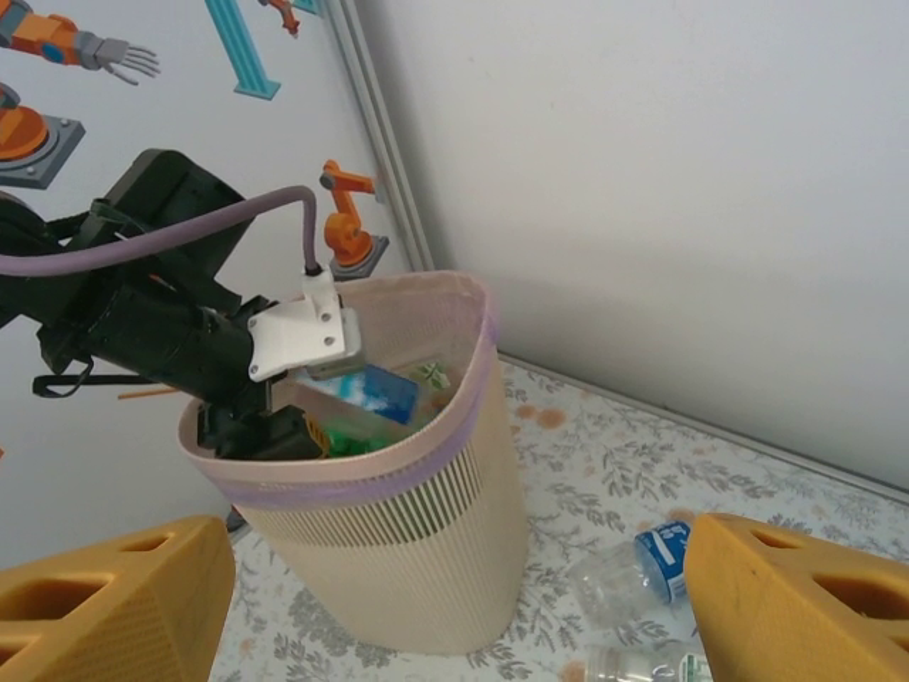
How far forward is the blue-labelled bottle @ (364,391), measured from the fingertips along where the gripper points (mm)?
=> About 296 mm.
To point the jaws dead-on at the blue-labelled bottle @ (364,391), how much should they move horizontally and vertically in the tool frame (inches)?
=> 2.8 in left, 6.0 in down.
